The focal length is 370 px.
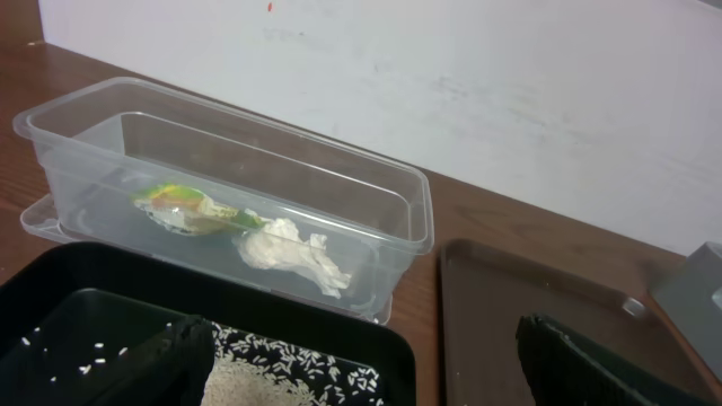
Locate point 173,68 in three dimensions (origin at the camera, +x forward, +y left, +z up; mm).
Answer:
(584, 307, 217)

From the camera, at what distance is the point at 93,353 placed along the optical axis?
0.788 feet

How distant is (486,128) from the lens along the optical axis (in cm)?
59.5

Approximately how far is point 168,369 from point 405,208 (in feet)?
1.031

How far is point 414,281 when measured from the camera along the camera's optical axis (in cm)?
39.6

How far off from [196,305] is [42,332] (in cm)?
9.4

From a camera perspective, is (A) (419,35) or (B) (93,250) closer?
(B) (93,250)

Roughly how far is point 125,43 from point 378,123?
41.8 centimetres

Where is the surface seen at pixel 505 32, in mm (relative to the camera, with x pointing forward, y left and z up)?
(524, -204, 246)

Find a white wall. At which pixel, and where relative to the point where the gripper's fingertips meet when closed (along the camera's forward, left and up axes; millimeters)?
[451,79], offset (467, -136, 224)

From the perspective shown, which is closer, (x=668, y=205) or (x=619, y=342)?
(x=619, y=342)

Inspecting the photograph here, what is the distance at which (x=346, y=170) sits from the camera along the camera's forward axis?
396mm

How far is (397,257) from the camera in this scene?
0.286 metres

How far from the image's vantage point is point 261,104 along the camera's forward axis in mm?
605

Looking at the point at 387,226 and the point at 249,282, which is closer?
the point at 249,282

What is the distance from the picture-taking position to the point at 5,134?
381 millimetres

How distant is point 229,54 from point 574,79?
0.529 m

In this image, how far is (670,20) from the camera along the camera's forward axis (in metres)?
0.502
